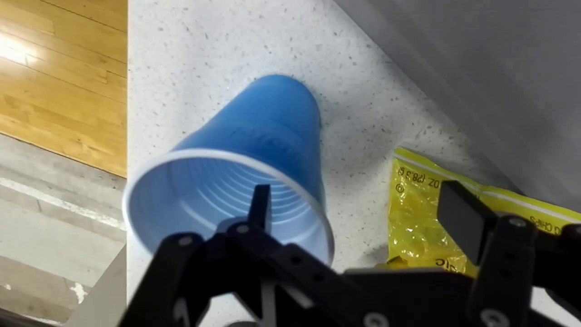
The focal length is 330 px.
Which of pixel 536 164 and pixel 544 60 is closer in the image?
pixel 544 60

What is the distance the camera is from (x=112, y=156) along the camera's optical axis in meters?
1.49

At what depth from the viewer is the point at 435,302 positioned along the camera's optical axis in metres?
0.08

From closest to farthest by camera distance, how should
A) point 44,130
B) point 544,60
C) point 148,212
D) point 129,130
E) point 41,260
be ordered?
point 148,212, point 544,60, point 129,130, point 44,130, point 41,260

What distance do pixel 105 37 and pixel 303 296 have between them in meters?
1.36

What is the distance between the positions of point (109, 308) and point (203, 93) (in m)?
1.23

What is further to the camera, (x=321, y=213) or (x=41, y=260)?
(x=41, y=260)

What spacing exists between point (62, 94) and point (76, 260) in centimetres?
118.7

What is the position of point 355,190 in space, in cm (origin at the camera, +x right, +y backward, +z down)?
(5.0, -26.5, 2.4)

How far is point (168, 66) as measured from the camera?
232 mm

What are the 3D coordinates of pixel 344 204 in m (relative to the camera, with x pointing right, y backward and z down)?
(0.042, -0.276, 0.037)

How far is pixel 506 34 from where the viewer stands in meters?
0.18

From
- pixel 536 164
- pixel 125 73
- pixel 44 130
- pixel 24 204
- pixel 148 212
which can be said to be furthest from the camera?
pixel 24 204

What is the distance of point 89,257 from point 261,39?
2.25 meters

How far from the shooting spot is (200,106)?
0.808ft

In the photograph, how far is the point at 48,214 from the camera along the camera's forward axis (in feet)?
5.97

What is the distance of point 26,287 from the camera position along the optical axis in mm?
2371

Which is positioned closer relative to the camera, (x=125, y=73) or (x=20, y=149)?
(x=125, y=73)

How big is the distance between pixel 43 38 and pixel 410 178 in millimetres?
1476

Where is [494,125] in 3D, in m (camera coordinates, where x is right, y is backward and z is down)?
(0.125, -0.207, -0.021)

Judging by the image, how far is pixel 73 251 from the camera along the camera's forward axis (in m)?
1.99

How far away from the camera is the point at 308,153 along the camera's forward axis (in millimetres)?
152

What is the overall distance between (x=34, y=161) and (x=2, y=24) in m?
0.66
